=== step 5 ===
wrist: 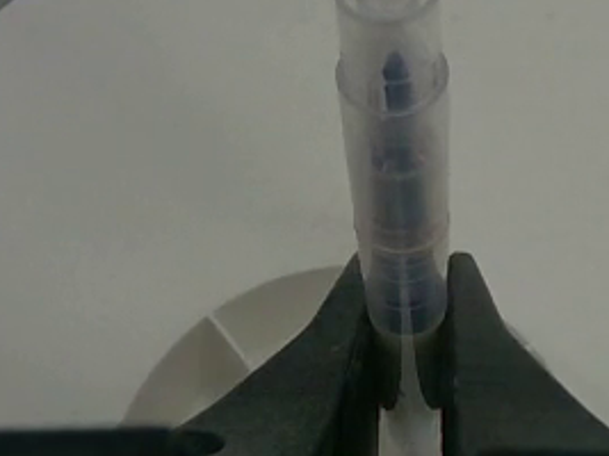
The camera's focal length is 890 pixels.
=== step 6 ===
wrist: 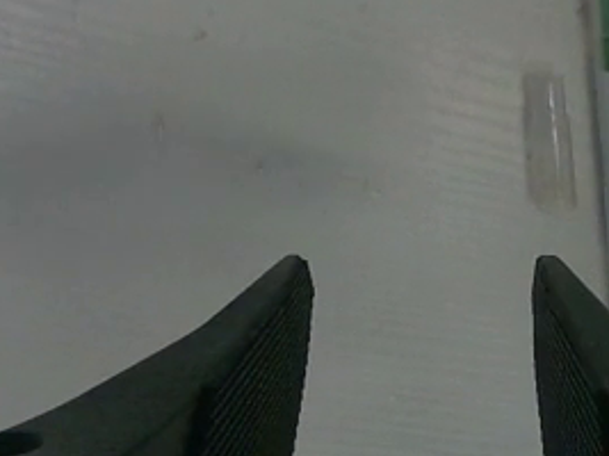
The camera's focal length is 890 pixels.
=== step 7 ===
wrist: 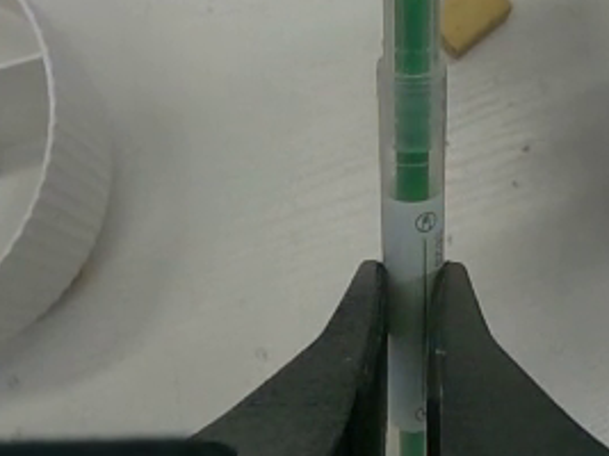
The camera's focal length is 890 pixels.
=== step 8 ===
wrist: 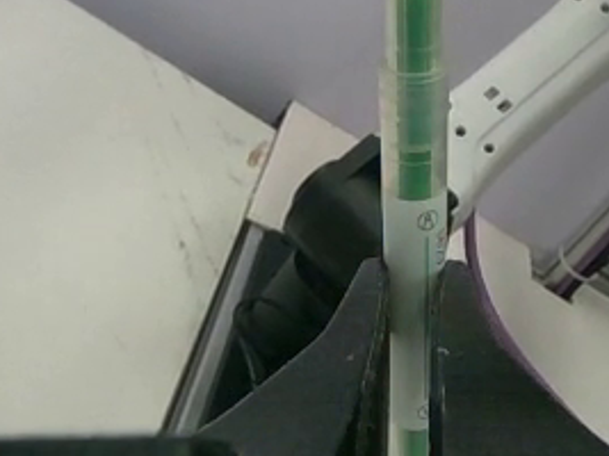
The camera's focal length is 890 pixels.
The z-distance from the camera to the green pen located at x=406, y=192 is 121 mm.
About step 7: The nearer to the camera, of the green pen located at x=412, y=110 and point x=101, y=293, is the green pen located at x=412, y=110.
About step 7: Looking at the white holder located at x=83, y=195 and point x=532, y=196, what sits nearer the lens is the white holder located at x=83, y=195.
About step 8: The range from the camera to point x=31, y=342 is 483 mm.
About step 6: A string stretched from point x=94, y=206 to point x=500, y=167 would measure 95 mm.
